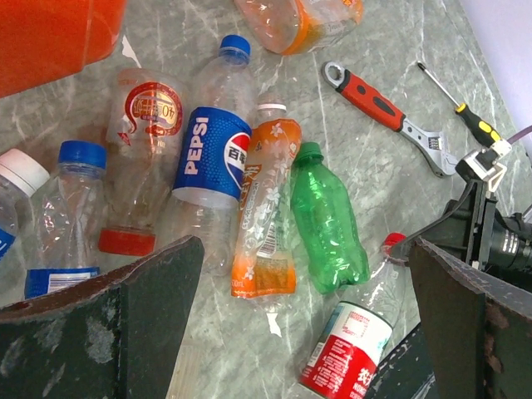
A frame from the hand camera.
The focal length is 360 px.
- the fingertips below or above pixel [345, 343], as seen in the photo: above
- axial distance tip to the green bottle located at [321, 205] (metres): 0.14
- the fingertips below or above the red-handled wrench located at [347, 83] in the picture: below
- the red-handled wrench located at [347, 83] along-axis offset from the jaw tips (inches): 13
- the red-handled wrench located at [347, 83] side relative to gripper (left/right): right
